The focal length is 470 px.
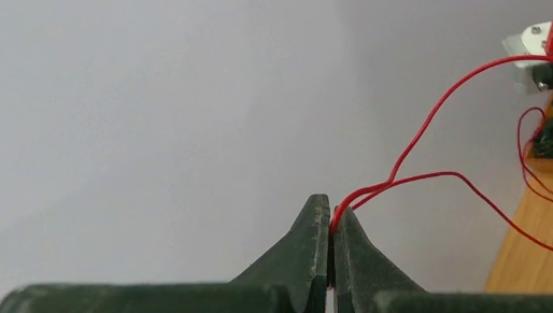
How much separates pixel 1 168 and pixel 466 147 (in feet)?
2.38

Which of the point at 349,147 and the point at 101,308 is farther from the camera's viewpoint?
the point at 349,147

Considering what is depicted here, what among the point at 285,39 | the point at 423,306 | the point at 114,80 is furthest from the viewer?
the point at 285,39

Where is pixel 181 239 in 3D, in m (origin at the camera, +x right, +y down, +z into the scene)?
(-0.138, 0.122, 0.711)

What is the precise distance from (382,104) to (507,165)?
0.920ft

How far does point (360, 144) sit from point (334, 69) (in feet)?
0.43

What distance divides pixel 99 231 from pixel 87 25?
0.950ft

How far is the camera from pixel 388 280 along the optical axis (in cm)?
8.3

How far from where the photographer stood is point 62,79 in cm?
67.5

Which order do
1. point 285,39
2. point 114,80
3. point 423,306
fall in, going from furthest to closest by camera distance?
1. point 285,39
2. point 114,80
3. point 423,306

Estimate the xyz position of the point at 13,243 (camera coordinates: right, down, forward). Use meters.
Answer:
(-0.349, 0.116, 0.665)

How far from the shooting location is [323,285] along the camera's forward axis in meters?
0.08

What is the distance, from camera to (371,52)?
30.39 inches

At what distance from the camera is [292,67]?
0.74 meters

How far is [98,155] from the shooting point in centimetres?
68.6

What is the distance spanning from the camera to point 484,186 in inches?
32.37

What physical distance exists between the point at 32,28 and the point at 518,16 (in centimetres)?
81.1

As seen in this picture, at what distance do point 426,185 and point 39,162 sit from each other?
0.60 metres

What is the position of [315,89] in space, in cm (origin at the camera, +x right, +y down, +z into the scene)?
(6.5, -10.8, 75.2)

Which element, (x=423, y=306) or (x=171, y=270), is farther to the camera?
(x=171, y=270)

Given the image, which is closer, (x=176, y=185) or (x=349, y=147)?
(x=176, y=185)

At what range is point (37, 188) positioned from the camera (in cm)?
67.0

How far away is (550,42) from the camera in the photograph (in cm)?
24.8
